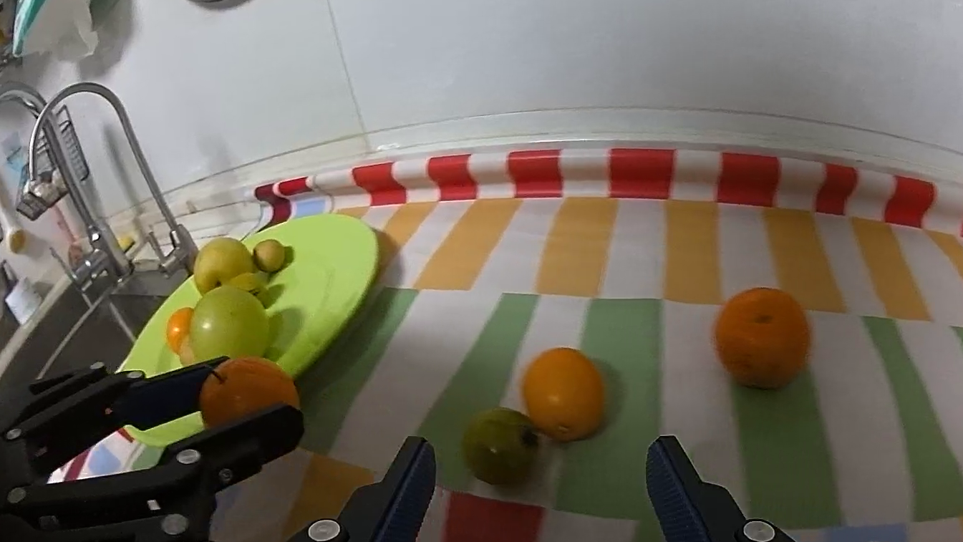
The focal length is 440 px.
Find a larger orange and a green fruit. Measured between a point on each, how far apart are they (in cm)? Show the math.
Larger orange: at (762, 337), depth ~ 15.2 cm
Green fruit: at (498, 444), depth ~ 14.4 cm
Offset in the image plane ~ 10.4 cm
Depth offset = 15.2 - 14.4 = 0.8 cm
Straight-line distance = sqrt(offset in the image plane**2 + depth offset**2) = sqrt(10.4**2 + 0.8**2) = 10.4 cm
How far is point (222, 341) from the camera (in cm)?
18.8
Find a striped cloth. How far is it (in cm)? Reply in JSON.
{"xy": [785, 462], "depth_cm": 14.3}
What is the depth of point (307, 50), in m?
0.281
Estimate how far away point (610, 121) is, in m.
0.284
